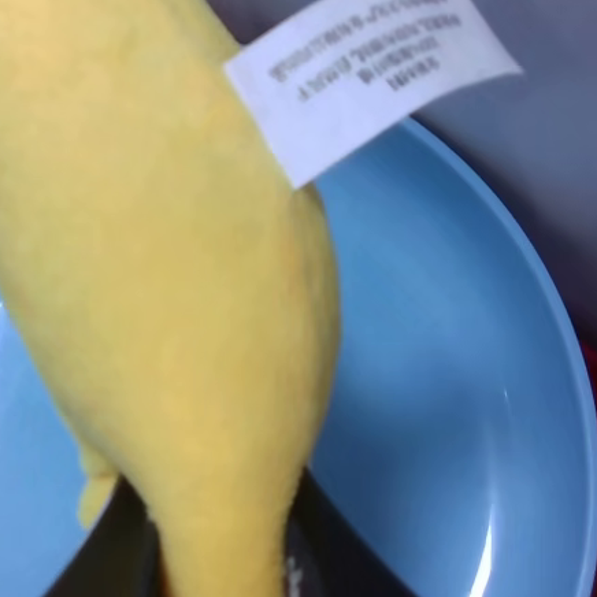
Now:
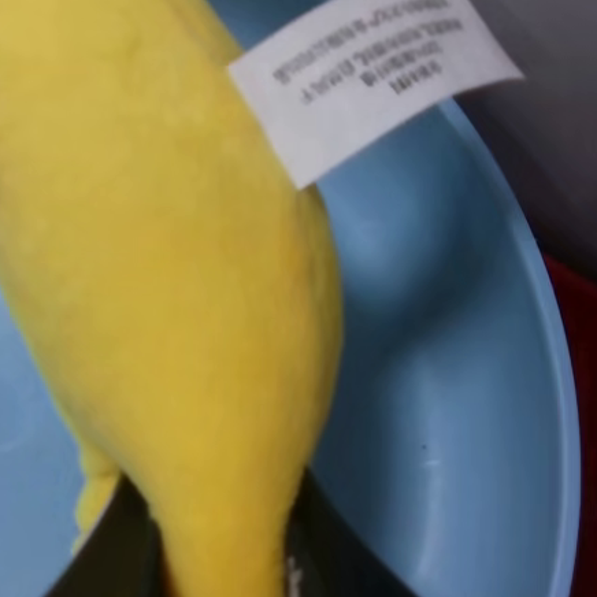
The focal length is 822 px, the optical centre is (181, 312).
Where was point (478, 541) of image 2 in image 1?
[518, 550]
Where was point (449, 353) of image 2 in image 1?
[500, 408]
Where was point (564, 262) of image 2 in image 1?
[588, 341]
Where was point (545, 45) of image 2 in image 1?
[586, 187]
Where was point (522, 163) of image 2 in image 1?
[560, 265]
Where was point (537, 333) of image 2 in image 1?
[570, 398]
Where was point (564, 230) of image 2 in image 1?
[589, 317]
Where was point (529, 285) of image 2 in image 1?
[566, 362]
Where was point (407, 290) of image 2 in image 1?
[469, 357]
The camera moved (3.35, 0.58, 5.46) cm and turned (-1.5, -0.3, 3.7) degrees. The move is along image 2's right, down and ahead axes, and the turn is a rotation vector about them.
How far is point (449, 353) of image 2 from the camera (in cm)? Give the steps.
In image 1: (500, 408)
Lens distortion: small
Corrected for the turn = (500, 408) rotated by (1.5, 0.3, -3.7) degrees = (509, 366)
Shift in x = 509 - 449 = 60 px
Pixels from centre = 509 - 181 = 328 px
Depth = (focal length * move right - pixels from centre * move ahead) / shift = (822 * 3.35 - 328 * 5.46) / 60 = (2753.7 - 1790.88) / 60 = 962.82 / 60 = 16.0 cm
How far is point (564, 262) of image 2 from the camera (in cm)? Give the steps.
In image 1: (588, 341)
Lens distortion: small
Corrected for the turn = (588, 341) rotated by (1.5, 0.3, -3.7) degrees = (594, 293)
Shift in y = 293 - 262 = 31 px
Pixels from centre = 293 - 312 = -19 px
Depth = (focal length * move down - pixels from centre * move ahead) / shift = (822 * 0.58 - (-19) * 5.46) / 31 = (476.76 - (-103.74)) / 31 = 580.5 / 31 = 18.7 cm
